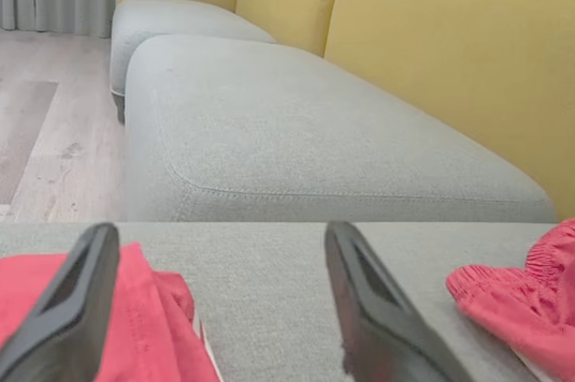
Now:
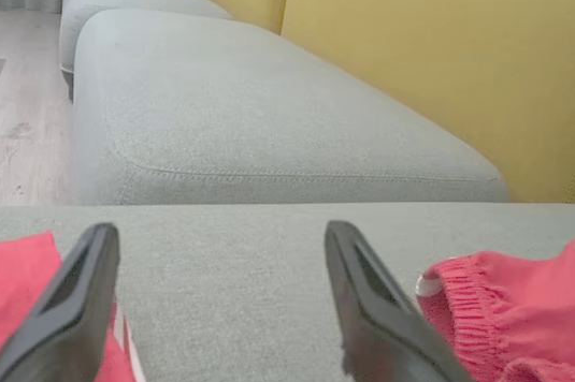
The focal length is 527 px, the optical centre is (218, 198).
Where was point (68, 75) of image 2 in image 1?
[118, 98]
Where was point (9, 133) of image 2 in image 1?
[62, 153]
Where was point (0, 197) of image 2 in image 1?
[56, 214]
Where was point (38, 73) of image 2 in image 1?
[88, 96]
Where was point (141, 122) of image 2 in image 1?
[196, 145]
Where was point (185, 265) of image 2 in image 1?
[248, 276]
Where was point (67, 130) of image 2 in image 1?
[117, 150]
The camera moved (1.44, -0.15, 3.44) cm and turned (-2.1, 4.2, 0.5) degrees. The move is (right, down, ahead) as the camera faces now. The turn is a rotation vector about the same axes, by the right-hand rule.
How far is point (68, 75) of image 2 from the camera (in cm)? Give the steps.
Same point in image 1: (118, 98)
Lens distortion: small
Without the rotation = (118, 98) rotated by (2.1, -4.2, -0.5) degrees = (75, 77)
Shift in x = 75 − 68 = 7 px, too small to triangulate
Depth ≈ 175.9 cm
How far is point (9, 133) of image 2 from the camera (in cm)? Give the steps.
Same point in image 1: (62, 153)
Lens distortion: small
Without the rotation = (62, 153) rotated by (2.1, -4.2, -0.5) degrees = (18, 134)
Shift in x = 18 − 9 = 9 px, too small to triangulate
Depth ≈ 144.7 cm
